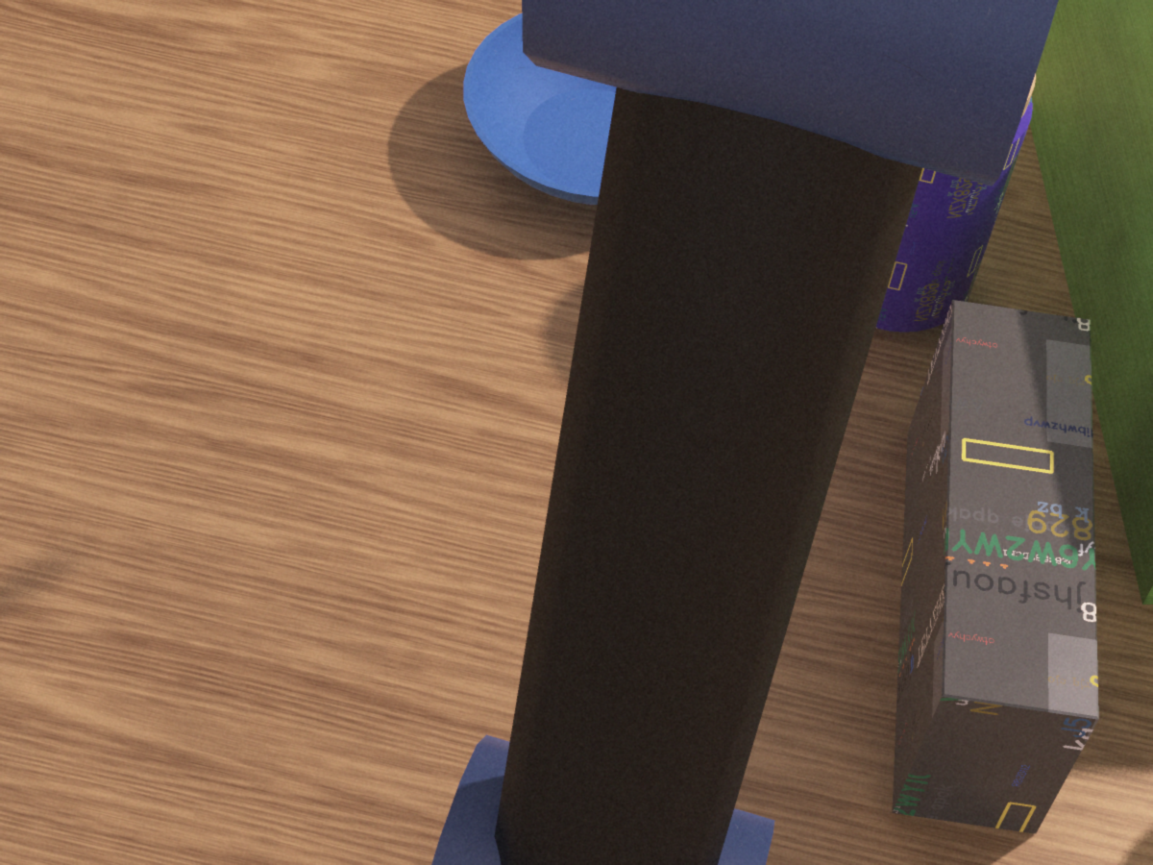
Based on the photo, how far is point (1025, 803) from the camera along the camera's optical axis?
0.873m

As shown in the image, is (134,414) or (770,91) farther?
(134,414)

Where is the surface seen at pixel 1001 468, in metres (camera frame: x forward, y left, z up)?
(0.879, -0.167, -0.014)

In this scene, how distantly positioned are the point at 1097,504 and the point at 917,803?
185 millimetres

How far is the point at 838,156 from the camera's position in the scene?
1.488 ft

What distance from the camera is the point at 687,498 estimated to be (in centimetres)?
52.6

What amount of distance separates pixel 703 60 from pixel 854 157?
1.71 inches

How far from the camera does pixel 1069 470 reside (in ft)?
2.892

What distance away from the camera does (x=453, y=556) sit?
3.112ft

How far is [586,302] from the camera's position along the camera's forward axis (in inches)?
20.53

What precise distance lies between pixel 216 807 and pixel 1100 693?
1.201 feet

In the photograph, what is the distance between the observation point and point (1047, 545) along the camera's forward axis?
85.9 centimetres

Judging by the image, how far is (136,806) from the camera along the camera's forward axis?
0.869 meters

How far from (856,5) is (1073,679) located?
18.30 inches

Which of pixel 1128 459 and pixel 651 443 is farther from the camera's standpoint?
pixel 1128 459

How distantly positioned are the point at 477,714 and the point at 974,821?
203mm

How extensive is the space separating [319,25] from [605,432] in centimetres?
65.0

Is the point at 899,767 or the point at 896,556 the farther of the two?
the point at 896,556

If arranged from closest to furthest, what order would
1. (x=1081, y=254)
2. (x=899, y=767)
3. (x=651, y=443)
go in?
(x=651, y=443)
(x=899, y=767)
(x=1081, y=254)

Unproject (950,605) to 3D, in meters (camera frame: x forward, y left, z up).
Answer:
(0.840, -0.140, -0.065)

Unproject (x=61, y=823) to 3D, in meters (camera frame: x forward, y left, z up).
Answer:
(0.862, 0.199, -0.150)

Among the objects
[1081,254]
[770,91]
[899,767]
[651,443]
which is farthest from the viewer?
[1081,254]

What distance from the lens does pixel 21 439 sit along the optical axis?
0.966 m
